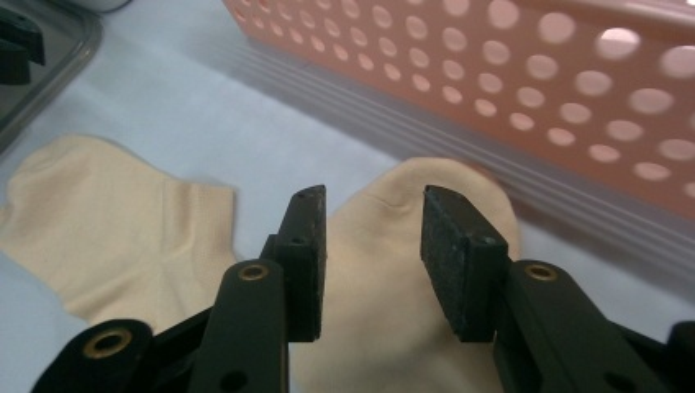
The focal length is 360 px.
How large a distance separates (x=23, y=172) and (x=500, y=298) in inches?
11.05

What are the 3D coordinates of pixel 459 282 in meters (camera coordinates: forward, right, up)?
(0.077, 0.024, -0.019)

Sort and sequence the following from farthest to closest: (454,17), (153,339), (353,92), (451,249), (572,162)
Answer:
(353,92)
(572,162)
(454,17)
(451,249)
(153,339)

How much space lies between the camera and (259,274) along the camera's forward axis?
7.1 centimetres

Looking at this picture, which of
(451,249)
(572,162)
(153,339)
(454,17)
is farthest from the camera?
(572,162)

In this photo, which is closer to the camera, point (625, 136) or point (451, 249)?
point (451, 249)

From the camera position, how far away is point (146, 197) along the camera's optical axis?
0.195 meters

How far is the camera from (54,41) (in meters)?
0.271

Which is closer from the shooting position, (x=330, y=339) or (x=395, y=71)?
(x=330, y=339)

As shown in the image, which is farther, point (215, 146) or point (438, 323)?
point (215, 146)

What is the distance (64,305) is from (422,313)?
177mm

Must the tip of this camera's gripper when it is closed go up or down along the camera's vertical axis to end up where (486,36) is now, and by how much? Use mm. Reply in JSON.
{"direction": "up", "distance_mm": 58}

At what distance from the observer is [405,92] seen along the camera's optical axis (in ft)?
0.566

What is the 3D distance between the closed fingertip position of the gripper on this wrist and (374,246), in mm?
44

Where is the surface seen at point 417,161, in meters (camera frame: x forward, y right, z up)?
(0.153, 0.030, 0.015)

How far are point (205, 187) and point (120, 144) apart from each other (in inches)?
2.96

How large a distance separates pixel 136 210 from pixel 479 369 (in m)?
0.183

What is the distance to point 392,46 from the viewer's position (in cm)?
14.8

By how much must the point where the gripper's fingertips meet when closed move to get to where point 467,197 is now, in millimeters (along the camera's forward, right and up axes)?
(24, 38, 6)

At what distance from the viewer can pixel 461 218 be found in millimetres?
83

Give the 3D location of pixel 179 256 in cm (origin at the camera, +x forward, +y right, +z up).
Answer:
(17.7, -8.3, -3.0)

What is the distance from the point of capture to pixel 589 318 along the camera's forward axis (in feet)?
0.189

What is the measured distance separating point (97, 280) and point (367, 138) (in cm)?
15.6

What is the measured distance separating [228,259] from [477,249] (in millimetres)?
128

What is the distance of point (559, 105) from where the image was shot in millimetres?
121

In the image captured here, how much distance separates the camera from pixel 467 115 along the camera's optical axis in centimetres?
15.9

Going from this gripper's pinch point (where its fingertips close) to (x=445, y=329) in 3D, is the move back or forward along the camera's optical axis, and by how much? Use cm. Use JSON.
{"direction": "forward", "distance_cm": 2.0}
